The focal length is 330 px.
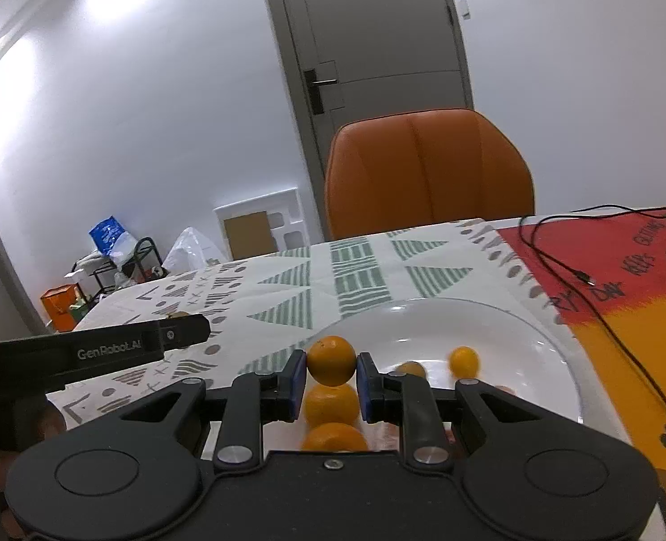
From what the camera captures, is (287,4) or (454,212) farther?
(287,4)

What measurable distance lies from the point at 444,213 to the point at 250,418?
2.390 feet

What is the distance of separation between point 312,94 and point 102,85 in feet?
4.00

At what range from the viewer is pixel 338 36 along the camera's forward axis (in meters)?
1.29

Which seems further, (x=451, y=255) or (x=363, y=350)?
(x=451, y=255)

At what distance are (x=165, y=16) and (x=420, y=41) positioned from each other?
130.3cm

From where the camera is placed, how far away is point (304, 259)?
47.1 cm

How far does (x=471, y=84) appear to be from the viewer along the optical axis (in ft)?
4.46

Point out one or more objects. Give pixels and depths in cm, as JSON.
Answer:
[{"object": "white plate", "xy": [548, 341], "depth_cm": 19.4}]

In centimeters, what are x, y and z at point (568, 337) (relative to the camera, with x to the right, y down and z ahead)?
(18.6, 5.2, 21.2)

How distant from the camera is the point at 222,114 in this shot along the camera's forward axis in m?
1.47

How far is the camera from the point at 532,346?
0.663ft

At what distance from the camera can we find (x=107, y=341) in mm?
105

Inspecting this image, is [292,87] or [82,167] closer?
[292,87]

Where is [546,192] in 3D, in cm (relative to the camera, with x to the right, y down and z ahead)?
(77.2, -28.8, 101.0)

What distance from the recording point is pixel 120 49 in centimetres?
123.9

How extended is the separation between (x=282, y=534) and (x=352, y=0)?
1761 mm

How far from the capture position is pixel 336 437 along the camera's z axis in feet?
0.56
